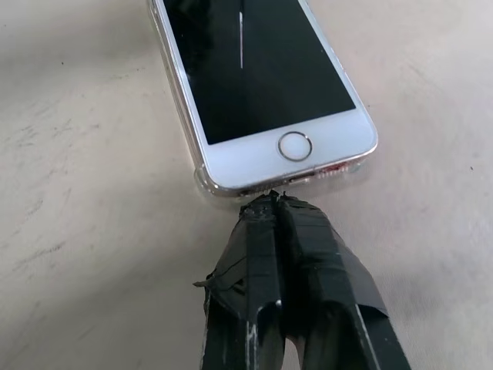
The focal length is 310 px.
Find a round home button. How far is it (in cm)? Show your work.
Location: (296, 146)
Edges: (278, 146), (311, 146)
Apparent size = 311 - 278 = 33 px
Real size: about 1.1 cm
Depth = focal length * real size / apparent size = 310 * 1.1 / 33 = 10.3 cm
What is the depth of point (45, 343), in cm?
8.5
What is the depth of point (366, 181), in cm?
10.9
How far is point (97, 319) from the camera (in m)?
0.088
